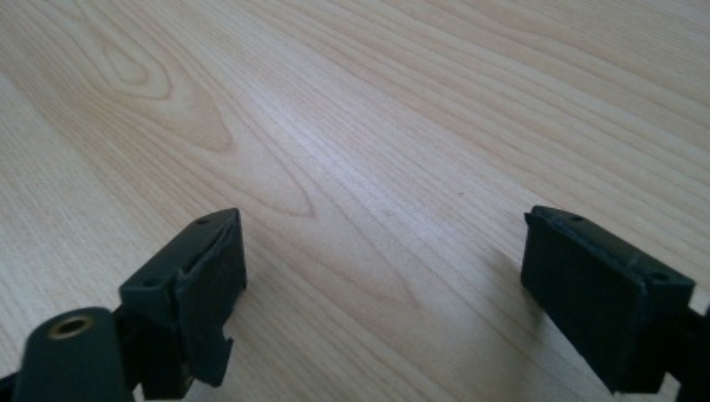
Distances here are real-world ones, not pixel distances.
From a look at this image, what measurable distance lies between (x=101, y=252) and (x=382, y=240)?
0.09 meters

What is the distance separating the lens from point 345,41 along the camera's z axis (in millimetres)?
156

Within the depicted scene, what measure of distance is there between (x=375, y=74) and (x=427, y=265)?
8.1 cm

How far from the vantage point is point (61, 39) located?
0.521ft

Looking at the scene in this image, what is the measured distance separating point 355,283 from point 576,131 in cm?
10.0

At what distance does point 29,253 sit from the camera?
11.3 centimetres

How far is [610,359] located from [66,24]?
0.753ft

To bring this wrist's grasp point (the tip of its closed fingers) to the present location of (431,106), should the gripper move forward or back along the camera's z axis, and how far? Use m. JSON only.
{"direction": "forward", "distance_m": 0.027}

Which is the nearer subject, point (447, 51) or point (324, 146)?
point (324, 146)

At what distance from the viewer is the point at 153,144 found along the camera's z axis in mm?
132

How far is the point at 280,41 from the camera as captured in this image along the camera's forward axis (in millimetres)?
157

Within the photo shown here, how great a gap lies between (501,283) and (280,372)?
0.07 meters

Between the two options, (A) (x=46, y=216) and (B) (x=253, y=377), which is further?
(A) (x=46, y=216)

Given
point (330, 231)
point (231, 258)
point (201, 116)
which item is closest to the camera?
point (231, 258)

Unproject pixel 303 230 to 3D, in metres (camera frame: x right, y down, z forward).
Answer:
(-0.016, 0.009, 0.117)

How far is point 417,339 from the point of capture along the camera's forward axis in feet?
0.33

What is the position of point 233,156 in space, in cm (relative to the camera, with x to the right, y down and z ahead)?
(-4.3, -1.6, 13.0)

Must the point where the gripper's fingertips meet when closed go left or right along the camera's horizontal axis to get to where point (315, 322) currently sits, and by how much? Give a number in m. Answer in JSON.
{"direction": "left", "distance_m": 0.020}

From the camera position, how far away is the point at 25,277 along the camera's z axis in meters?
0.11

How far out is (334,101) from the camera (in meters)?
0.14

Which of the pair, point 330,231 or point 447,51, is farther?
point 447,51

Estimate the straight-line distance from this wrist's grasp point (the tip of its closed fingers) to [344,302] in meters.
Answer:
0.03

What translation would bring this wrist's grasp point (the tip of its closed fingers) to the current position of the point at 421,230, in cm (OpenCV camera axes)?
(1.2, 0.3, 0.4)

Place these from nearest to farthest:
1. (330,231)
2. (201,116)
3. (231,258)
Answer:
(231,258) < (330,231) < (201,116)

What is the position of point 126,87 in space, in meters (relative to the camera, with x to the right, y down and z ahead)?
(-0.092, -0.045, 0.145)

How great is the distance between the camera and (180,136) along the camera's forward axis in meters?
0.13

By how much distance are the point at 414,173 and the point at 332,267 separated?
1.70 inches
